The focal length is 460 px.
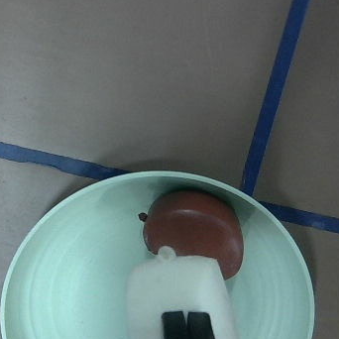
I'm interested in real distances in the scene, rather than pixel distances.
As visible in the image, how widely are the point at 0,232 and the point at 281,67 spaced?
208 mm

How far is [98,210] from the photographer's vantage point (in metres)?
0.289

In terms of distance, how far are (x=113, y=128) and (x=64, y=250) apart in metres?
0.085

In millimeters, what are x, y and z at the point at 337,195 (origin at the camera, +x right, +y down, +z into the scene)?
(110, 17, 307)

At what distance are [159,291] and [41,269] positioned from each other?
0.469 feet

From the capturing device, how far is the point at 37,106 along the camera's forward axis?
283mm

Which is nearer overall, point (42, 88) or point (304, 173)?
point (42, 88)

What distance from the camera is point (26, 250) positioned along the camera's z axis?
0.903 feet

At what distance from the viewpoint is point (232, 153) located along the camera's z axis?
297 millimetres

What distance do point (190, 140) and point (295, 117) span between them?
6.7 cm

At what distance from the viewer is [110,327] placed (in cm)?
31.1

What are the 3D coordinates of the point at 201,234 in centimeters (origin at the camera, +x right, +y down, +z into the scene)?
(1.8, 3.7, 26.4)

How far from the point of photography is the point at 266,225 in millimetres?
287

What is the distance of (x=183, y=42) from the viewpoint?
281mm

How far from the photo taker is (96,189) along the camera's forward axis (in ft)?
0.884

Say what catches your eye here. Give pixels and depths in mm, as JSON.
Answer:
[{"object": "brown bun", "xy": [193, 229], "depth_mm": 263}, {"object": "white bun", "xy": [181, 301], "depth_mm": 171}]
